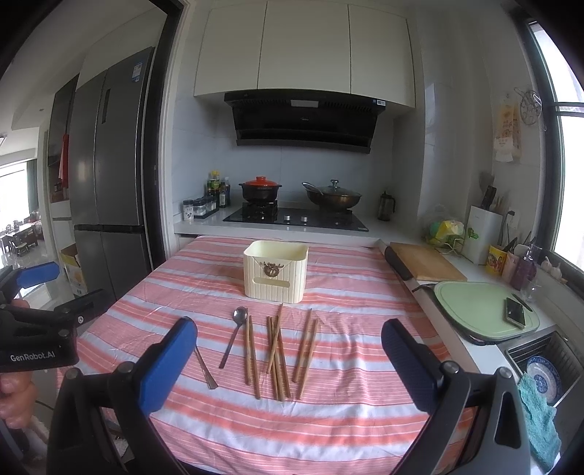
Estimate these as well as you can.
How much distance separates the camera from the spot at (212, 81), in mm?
That's 935 mm.
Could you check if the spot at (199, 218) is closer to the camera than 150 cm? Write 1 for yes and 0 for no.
1
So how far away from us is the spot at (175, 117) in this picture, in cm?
86.0 cm.
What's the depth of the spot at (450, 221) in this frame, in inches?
The depth is 31.4 in.
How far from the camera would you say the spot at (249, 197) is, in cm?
Roughly 123.3 cm from the viewpoint.
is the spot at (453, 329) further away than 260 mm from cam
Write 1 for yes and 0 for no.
1
